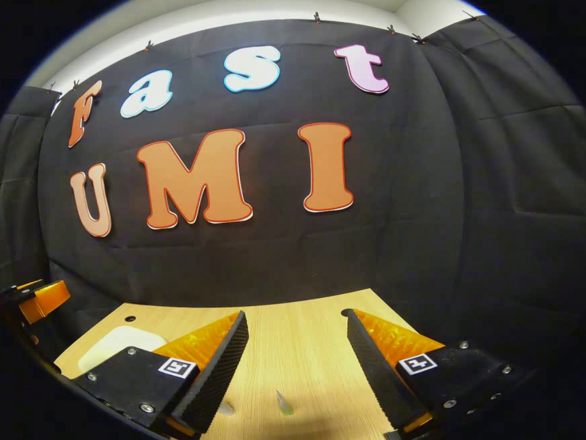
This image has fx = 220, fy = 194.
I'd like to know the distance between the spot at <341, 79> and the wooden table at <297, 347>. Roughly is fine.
92 centimeters.
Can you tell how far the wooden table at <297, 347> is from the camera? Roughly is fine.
49 centimeters.
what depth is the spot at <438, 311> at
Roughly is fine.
63 centimeters.
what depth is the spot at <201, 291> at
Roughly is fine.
71 centimeters.
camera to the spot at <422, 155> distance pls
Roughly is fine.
62 centimeters.
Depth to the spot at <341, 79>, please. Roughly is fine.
56 centimeters.
